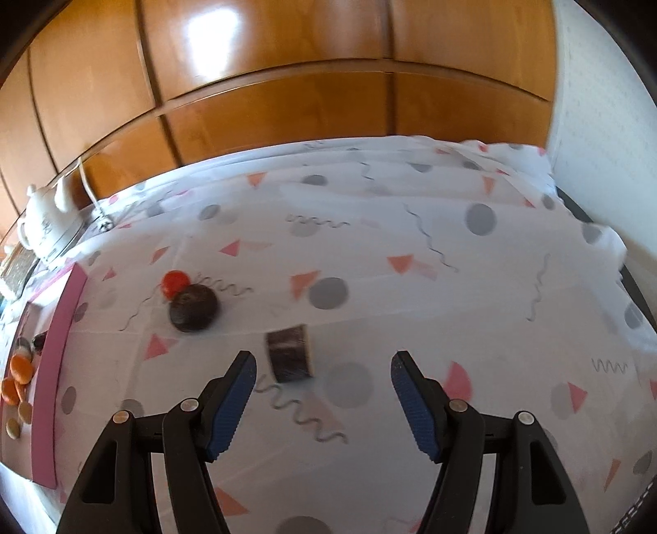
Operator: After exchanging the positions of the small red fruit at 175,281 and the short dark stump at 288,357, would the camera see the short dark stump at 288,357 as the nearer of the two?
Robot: no
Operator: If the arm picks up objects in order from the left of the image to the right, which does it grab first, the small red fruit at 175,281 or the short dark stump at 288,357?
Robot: the small red fruit
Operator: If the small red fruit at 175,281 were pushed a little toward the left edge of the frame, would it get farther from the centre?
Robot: yes
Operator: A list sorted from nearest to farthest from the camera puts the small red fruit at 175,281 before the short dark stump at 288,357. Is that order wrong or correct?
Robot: wrong
